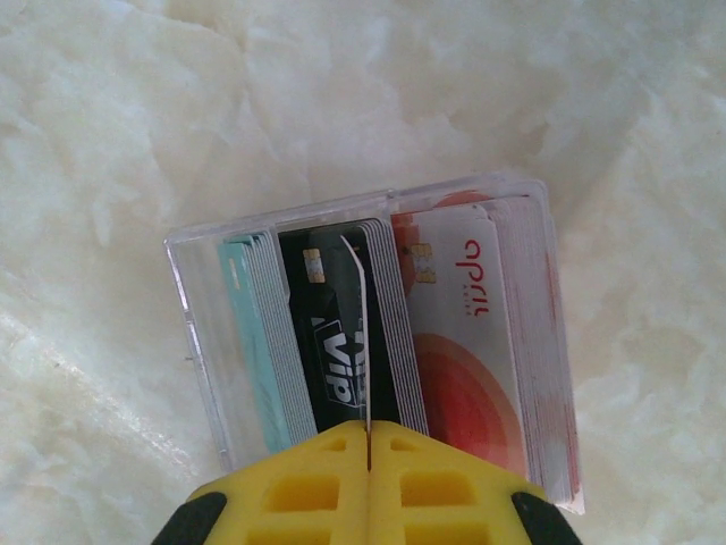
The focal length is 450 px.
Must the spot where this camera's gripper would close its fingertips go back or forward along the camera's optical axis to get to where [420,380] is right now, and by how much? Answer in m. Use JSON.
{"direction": "forward", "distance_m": 0.045}

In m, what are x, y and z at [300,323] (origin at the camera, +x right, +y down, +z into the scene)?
(-0.020, 0.014, 0.139)

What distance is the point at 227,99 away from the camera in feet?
0.566

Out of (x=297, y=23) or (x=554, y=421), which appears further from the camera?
(x=297, y=23)

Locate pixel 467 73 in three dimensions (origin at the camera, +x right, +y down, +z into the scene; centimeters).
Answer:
(4.2, -8.1, 17.7)

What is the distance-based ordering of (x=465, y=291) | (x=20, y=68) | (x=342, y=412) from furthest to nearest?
(x=20, y=68)
(x=342, y=412)
(x=465, y=291)

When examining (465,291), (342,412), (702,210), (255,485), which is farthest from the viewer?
(702,210)

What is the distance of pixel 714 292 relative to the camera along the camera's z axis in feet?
0.644

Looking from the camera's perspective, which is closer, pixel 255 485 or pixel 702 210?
pixel 255 485

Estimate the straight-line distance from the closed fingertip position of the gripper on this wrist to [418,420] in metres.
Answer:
0.039

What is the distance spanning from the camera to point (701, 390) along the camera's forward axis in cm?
20.3

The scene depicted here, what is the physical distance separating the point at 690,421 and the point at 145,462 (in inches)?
9.72

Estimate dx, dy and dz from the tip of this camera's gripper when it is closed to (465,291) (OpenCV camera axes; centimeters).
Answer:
(2.6, -3.2, 2.2)

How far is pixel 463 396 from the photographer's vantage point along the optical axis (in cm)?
12.5

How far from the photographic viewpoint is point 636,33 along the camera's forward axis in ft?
0.585

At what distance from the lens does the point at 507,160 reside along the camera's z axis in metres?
0.183

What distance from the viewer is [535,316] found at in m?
0.111

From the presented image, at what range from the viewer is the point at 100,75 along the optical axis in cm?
16.9

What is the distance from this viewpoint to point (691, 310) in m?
0.197

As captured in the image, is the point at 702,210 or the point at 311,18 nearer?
the point at 311,18

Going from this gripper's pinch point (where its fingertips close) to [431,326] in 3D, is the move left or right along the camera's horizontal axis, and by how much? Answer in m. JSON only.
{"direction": "right", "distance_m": 0.019}

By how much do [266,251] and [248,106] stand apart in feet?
0.252

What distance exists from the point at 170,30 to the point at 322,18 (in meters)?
0.058

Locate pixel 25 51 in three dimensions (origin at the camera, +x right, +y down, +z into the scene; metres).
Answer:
(-0.127, -0.085, 0.166)

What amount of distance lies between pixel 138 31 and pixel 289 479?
0.174m

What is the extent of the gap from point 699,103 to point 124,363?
0.864 feet

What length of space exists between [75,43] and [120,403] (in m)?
0.143
